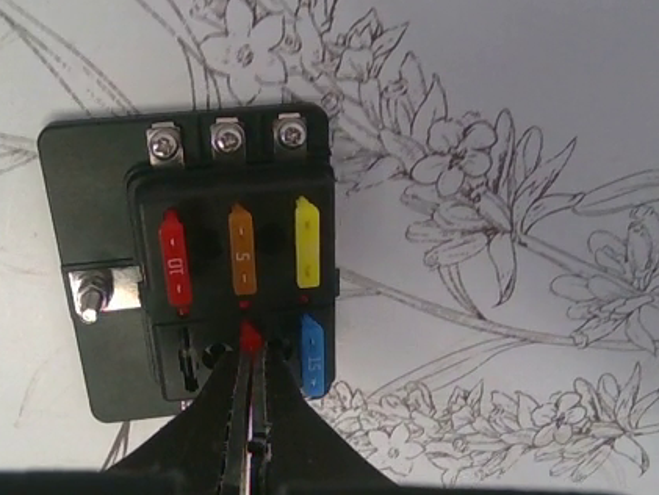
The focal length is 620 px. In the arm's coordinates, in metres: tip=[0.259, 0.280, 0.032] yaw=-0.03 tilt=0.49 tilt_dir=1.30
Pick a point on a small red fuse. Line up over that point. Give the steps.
Small red fuse: at (252, 332)
Where the gripper would land: (224, 315)
Offset right in the image ≈ 0.005 m
Offset up in the image ≈ 0.006 m, ignoring height (the point only appears below the landing spot because of the viewpoint)
Image right, in the arm's axes = (cos(yaw), sin(yaw)) = (cos(-0.03), sin(-0.03)) = (1.000, -0.030)
Image up, in the arm's axes = (-sin(yaw), cos(yaw)) = (0.030, 1.000)
Move = offset right × image right + offset up × image up = 0.005 × (1.000, -0.030) + 0.006 × (0.030, 1.000) = (0.005, 0.006) m
Target = tip + move = (0.259, 0.280) + (0.005, 0.006) = (0.264, 0.286) m
Length of the move = √(0.005² + 0.006²) = 0.008 m
Lined up to begin with (within 0.02 m)? 0.008 < 0.02, so yes
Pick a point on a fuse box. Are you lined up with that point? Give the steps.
Fuse box: at (198, 265)
Where the gripper would land: (224, 315)
Offset right in the image ≈ -0.008 m
Offset up in the image ≈ 0.024 m
Image right, in the arm's axes = (cos(yaw), sin(yaw)) = (cos(-0.03), sin(-0.03)) = (1.000, -0.030)
Image up, in the arm's axes = (-sin(yaw), cos(yaw)) = (0.030, 1.000)
Move = offset right × image right + offset up × image up = -0.008 × (1.000, -0.030) + 0.024 × (0.030, 1.000) = (-0.007, 0.024) m
Target = tip + move = (0.259, 0.280) + (-0.007, 0.024) = (0.252, 0.304) m
Length of the move = √((-0.007)² + 0.024²) = 0.025 m
Lined up (within 0.02 m)? 0.025 ≥ 0.02, so no
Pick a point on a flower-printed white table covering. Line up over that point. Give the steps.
Flower-printed white table covering: at (534, 39)
Where the gripper would land: (224, 315)
Offset right in the image ≈ 0.080 m
Offset up in the image ≈ 0.072 m
Image right, in the arm's axes = (cos(yaw), sin(yaw)) = (cos(-0.03), sin(-0.03)) = (1.000, -0.030)
Image up, in the arm's axes = (-sin(yaw), cos(yaw)) = (0.030, 1.000)
Move = offset right × image right + offset up × image up = 0.080 × (1.000, -0.030) + 0.072 × (0.030, 1.000) = (0.082, 0.070) m
Target = tip + move = (0.259, 0.280) + (0.082, 0.070) = (0.341, 0.350) m
Length of the move = √(0.082² + 0.070²) = 0.108 m
Lined up to begin with (within 0.02 m)? 0.108 ≥ 0.02, so no
